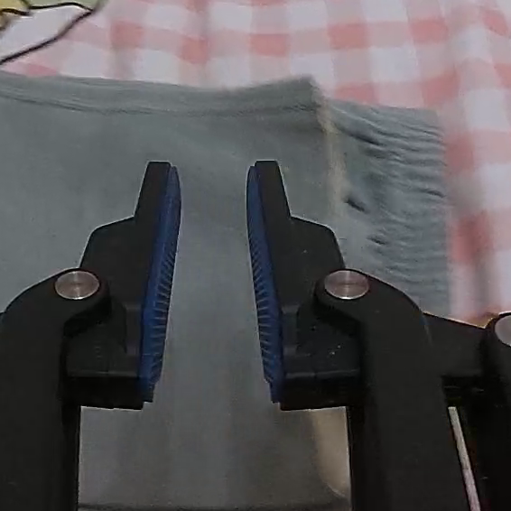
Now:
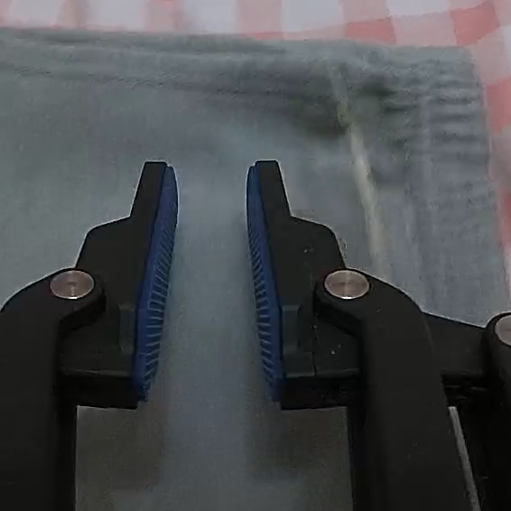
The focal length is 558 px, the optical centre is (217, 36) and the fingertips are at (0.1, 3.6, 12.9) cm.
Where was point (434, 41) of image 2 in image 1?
[407, 103]
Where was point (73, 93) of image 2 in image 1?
[109, 125]
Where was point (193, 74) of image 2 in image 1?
[203, 107]
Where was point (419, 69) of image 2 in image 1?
[392, 122]
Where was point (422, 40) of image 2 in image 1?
[396, 101]
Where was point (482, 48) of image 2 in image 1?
[445, 109]
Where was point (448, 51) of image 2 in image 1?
[417, 110]
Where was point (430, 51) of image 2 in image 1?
[402, 110]
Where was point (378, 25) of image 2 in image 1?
[363, 89]
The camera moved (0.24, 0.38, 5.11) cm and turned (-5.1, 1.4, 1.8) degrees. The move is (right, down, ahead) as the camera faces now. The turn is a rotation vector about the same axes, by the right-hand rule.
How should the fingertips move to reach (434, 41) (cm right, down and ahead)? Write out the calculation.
Same point in image 1: (407, 103)
Lens distortion: significant, but it mostly cancels in the depth
Without the rotation = (407, 103) rotated by (5.1, -1.4, -1.8) degrees = (392, 47)
Shift in x = 392 − 434 = -42 px
Pixels from centre = 392 − 217 = 175 px
Depth = (focal length × move right − pixels from centre × move ahead) / shift = (558 × 0.24 − 175 × 5.11) / (-42) = (133.92 − 894.25) / (-42) = -760.33 / (-42) = 18.1 cm
Right of the camera ≈ 7.4 cm
Down from the camera ≈ 0.2 cm
Offset = (right, down, depth) − fingertips = (7.4, 0.2, 18.1) − (0.1, 3.6, 12.9) = (7.3, -3.4, 5.2) cm
If I closed now, would that point be between the fingertips? no
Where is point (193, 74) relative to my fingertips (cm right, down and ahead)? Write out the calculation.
Same point in image 1: (203, 107)
Lens distortion: too large to triangulate
Depth ≈ 15.0 cm
Right of the camera = (x − centre x) × depth / focal length = (193 − 217) × 15.0 / 558 = -0.6 cm
Down from the camera = (y − centre y) × depth / focal length = (74 − 36) × 15.0 / 558 = 1.0 cm
Offset = (right, down, depth) − fingertips = (-0.6, 1.0, 15.0) − (0.1, 3.6, 12.9) = (-0.7, -2.6, 2.1) cm
If I closed now, would that point be between the fingertips? no
